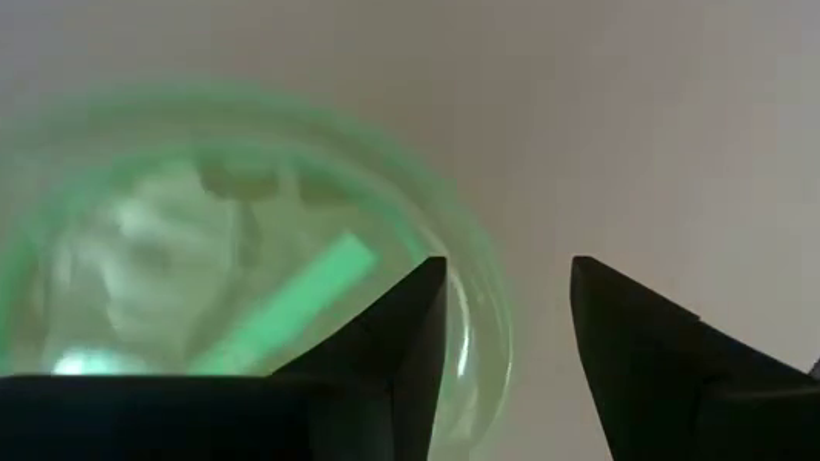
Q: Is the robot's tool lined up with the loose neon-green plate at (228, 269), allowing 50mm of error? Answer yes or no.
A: No.
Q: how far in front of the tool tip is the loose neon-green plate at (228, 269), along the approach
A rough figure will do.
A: 34mm.
